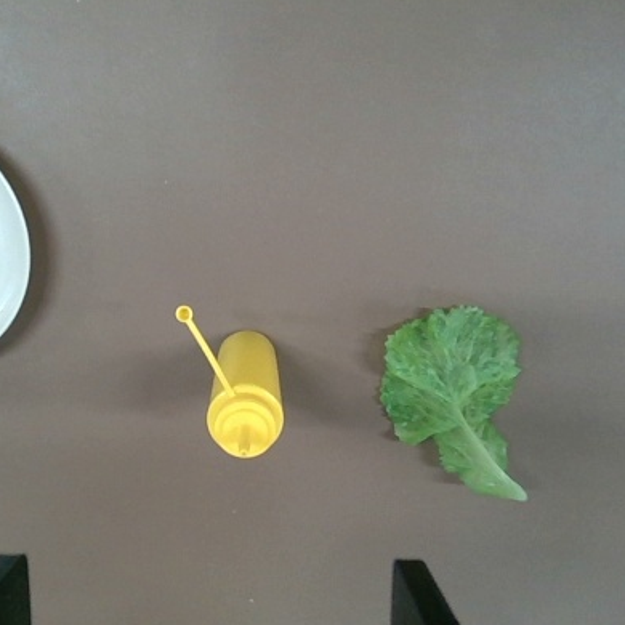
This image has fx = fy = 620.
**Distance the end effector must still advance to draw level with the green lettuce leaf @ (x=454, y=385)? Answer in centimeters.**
33.6 centimetres

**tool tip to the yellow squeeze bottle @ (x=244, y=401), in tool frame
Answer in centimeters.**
0.5 centimetres right, then 0.2 centimetres up, then 21.4 centimetres forward

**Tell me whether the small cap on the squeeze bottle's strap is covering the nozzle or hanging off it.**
The small cap is off the nozzle, sticking out to the side on its strap.

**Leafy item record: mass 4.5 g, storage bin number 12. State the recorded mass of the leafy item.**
4.5 g

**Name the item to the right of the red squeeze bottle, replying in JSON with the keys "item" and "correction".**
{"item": "lettuce leaf", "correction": "The squeeze bottle is yellow, not red."}

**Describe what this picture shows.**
A yellow squeeze bottle and a green lettuce leaf lie on a plain grey-brown surface, with part of a white rounded object at the left edge and two black gripper tips at the bottom.

